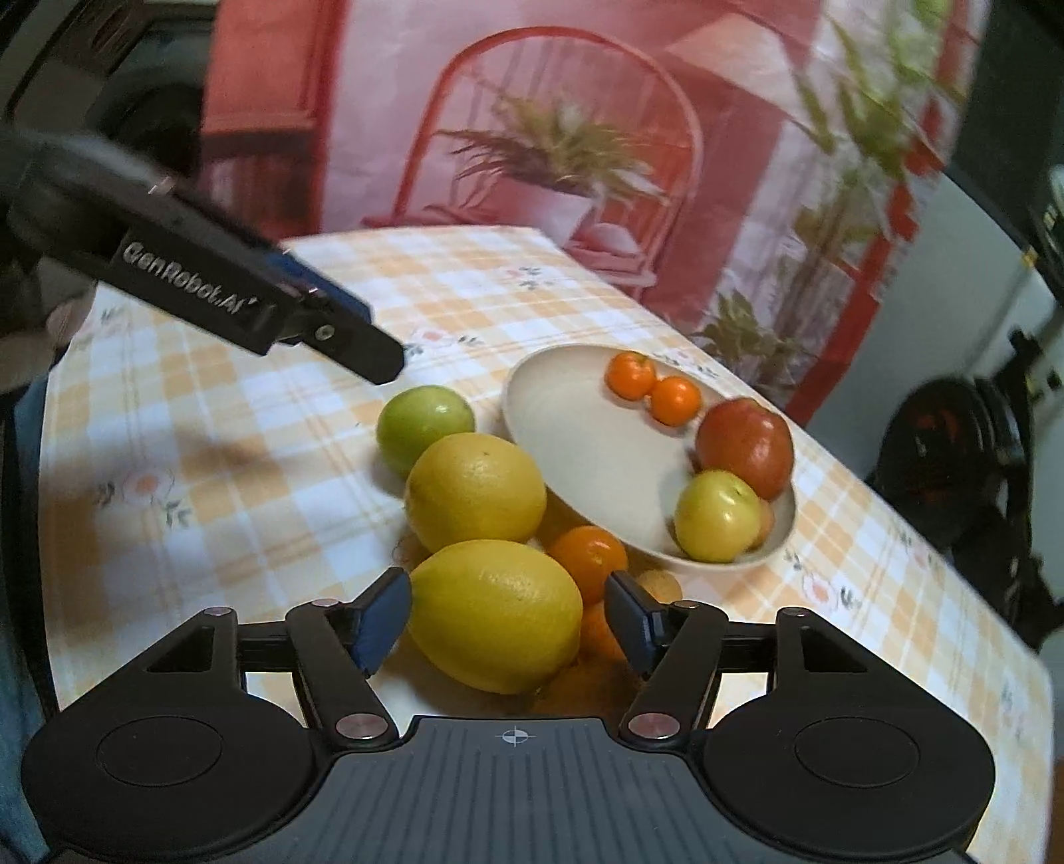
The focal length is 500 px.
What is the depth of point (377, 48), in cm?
46.5
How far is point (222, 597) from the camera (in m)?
0.18
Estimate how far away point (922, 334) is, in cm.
104.1
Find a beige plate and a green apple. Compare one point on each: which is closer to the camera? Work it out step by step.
Beige plate: pixel (572, 439), depth ≈ 30.1 cm
Green apple: pixel (426, 419), depth ≈ 22.8 cm
Compare the depths: 22.8 < 30.1
Answer: green apple
